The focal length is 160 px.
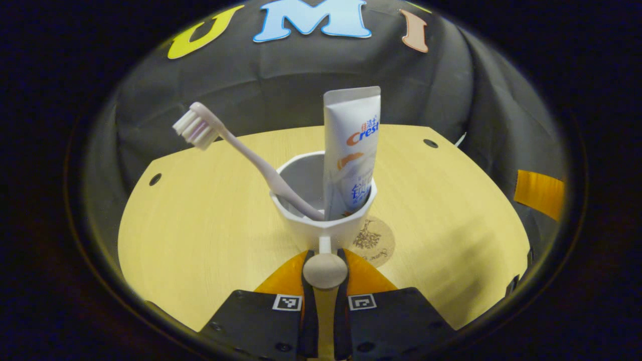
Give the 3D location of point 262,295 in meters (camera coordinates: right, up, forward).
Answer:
(-0.032, -0.068, 0.064)

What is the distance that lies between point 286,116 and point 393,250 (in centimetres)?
52.7

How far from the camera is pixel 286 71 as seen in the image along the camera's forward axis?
36.4cm

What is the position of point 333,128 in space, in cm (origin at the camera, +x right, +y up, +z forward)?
(0.7, 3.7, 8.7)

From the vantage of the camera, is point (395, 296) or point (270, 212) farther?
point (270, 212)

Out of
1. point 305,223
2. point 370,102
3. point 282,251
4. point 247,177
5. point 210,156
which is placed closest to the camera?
point 370,102

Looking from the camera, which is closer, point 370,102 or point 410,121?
point 370,102

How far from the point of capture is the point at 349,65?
371mm

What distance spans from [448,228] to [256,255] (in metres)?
0.329

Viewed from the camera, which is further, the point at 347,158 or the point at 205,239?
the point at 205,239

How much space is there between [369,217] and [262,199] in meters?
0.187

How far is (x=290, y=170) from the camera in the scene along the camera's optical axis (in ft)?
0.535

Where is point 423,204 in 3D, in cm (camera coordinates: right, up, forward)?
(19.2, -4.1, 26.0)

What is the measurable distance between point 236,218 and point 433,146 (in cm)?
60.4

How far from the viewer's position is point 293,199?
12.8 centimetres

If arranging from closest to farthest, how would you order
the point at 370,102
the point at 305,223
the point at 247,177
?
the point at 370,102 < the point at 305,223 < the point at 247,177

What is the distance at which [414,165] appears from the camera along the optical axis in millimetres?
351

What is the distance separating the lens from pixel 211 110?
396mm

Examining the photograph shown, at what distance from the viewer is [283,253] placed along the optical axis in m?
0.202

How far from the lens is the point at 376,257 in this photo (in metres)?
0.188

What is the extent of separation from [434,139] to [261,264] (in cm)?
68.2

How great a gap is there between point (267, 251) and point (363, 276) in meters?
0.162

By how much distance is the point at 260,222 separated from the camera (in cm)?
24.2
